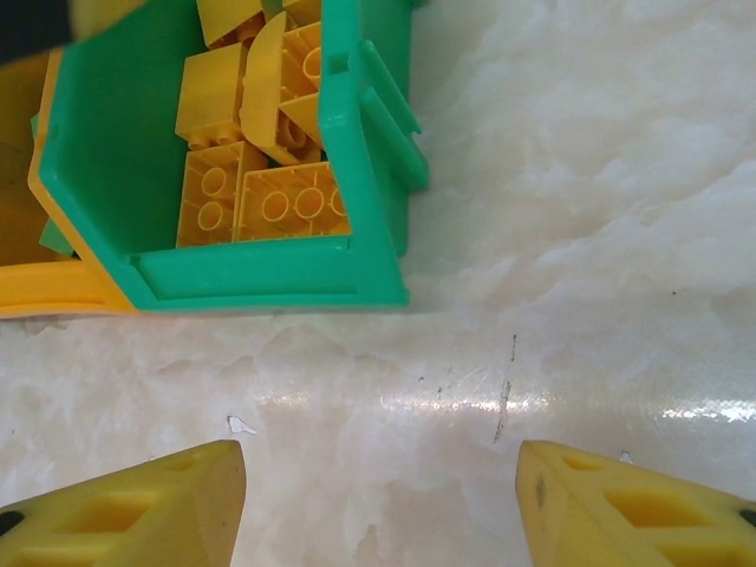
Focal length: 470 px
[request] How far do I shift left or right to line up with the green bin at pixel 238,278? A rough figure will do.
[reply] 0.05 metres to the left, approximately.
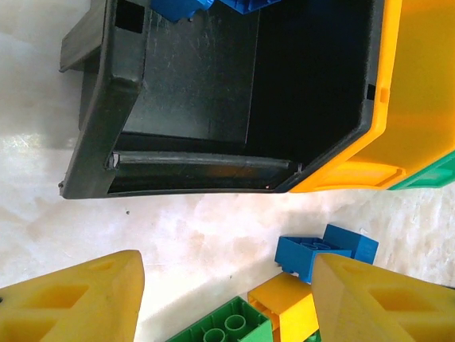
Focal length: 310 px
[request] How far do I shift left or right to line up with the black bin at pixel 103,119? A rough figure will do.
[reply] 0.03 metres to the left, approximately.
